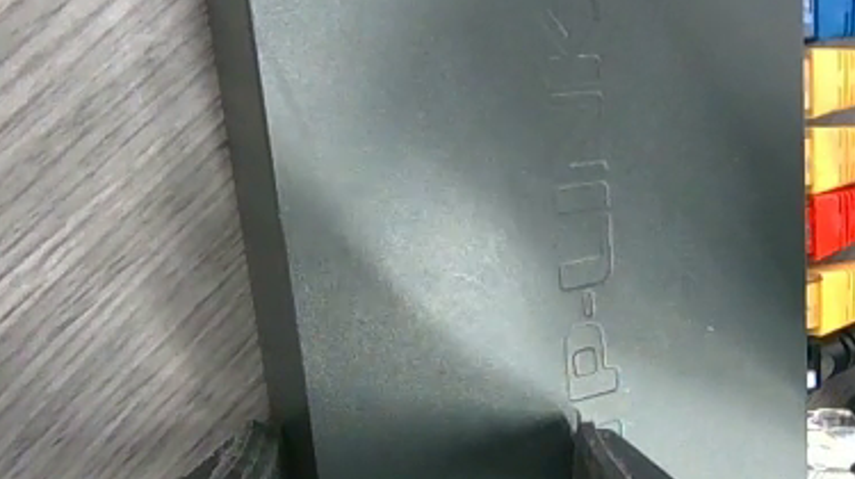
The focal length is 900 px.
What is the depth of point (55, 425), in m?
0.137
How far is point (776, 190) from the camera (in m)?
0.158
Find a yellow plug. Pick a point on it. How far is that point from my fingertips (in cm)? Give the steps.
Where the fingertips would meet: at (431, 443), depth ≈ 14.9 cm
Yellow plug: at (842, 295), depth ≈ 18.4 cm
Ahead = object depth - fingertip depth = 18.4 - 14.9 = 3.5 cm
Right of the fingertips ≈ 8.4 cm
Down from the fingertips ≈ -2.6 cm
Straight-line distance = √(ahead² + right² + down²) = √(3.5² + 8.4² + (-2.6)²) = 9.5 cm
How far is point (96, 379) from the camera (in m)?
0.138
